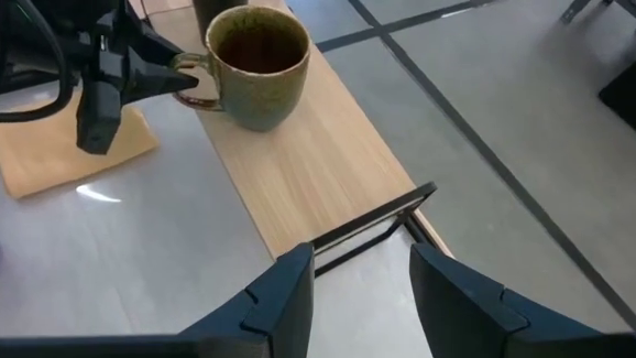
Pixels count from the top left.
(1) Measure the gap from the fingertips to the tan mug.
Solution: 36.5 cm.
